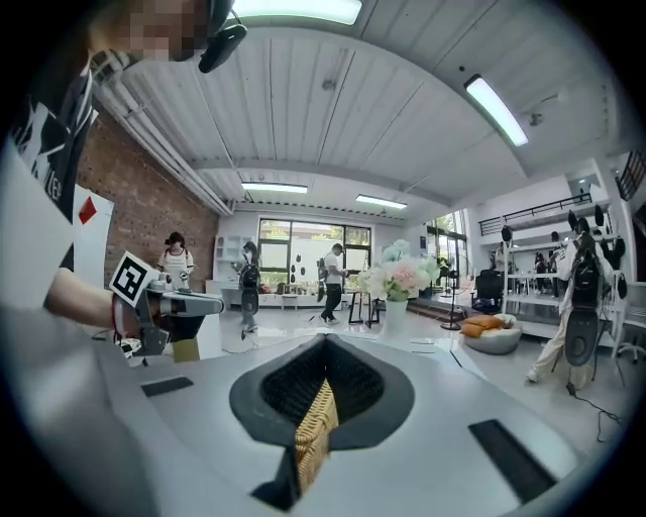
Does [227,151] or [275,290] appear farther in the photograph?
[275,290]

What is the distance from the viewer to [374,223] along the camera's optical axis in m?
4.60

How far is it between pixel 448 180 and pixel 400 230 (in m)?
2.39

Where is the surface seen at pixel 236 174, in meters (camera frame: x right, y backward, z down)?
(-1.802, -2.597, -1.750)

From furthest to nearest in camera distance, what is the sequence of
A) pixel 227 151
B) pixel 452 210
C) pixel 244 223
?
pixel 244 223, pixel 452 210, pixel 227 151

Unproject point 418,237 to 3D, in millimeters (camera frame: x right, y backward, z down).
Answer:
(3111, -4643, -762)

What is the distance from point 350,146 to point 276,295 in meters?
3.86

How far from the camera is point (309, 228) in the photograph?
4611mm

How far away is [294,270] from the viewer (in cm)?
450.4

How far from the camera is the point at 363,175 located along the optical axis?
102.43 inches

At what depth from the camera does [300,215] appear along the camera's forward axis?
4430 millimetres

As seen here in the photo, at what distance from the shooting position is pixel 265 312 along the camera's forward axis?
365.5 cm

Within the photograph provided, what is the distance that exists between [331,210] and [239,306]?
3743 mm

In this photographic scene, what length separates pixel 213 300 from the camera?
231 mm

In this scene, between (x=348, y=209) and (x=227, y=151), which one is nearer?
(x=227, y=151)

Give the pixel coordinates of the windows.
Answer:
(356, 257)

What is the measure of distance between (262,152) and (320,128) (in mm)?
1056

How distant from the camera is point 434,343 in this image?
46.3 centimetres
